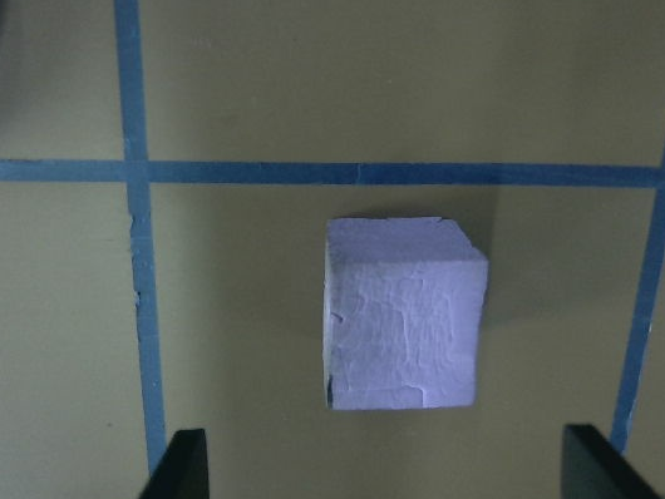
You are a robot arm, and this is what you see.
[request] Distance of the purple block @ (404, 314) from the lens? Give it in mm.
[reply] 216 millimetres
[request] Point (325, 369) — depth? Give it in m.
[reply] 0.241 metres
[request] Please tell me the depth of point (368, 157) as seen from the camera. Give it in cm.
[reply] 25.5 centimetres
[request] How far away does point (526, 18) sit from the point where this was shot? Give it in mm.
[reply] 237 millimetres
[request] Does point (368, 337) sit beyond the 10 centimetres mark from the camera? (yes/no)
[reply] Yes
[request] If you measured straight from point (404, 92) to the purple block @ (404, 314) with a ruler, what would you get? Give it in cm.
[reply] 9.6 centimetres
